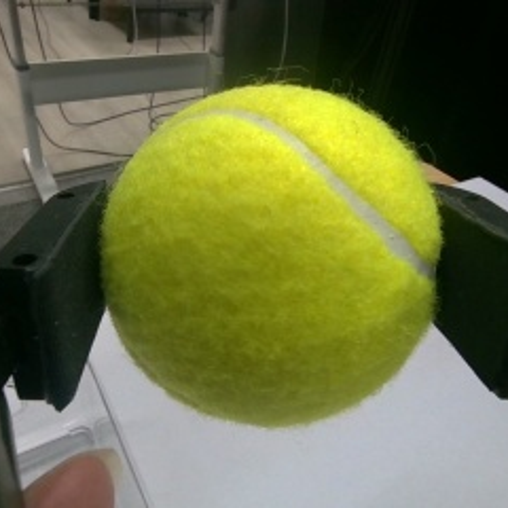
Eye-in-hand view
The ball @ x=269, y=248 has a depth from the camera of 78mm.
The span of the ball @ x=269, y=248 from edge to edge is 68mm.
